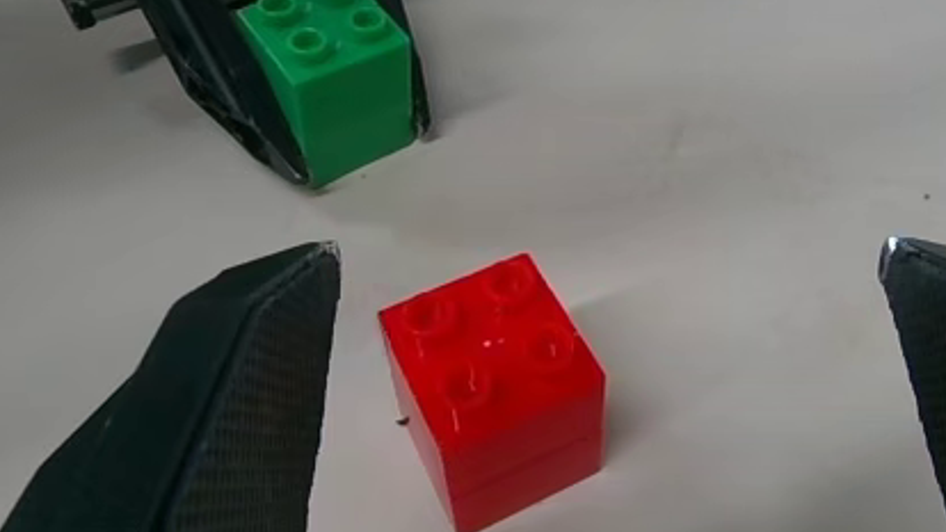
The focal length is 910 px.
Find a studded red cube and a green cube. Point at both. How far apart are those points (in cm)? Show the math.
Studded red cube: pixel (499, 377), depth ≈ 14.8 cm
Green cube: pixel (332, 49), depth ≈ 21.2 cm
Gap across the image ≈ 7.5 cm
Depth gap = 21.2 − 14.8 = 6.4 cm
Distance = √(gap across the image² + depth gap²) = √(7.5² + 6.4²) = 9.9 cm
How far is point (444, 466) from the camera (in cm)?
14.5
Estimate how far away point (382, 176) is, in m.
0.23
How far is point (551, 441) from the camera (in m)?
0.15
